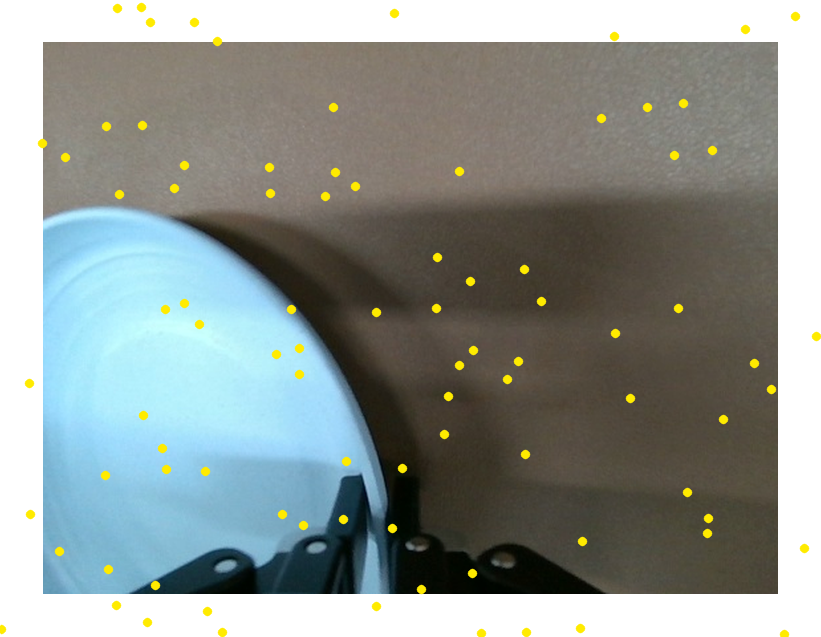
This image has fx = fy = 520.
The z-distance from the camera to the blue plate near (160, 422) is 0.191 meters.
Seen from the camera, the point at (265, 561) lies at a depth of 0.186 meters.
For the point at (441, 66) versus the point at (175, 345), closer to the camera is the point at (441, 66).
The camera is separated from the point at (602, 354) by 0.134 meters.
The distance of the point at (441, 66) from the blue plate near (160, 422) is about 0.157 meters.
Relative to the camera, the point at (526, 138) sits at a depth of 0.129 meters.
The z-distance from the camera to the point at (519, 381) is 0.144 meters.
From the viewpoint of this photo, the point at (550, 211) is 0.131 meters away.
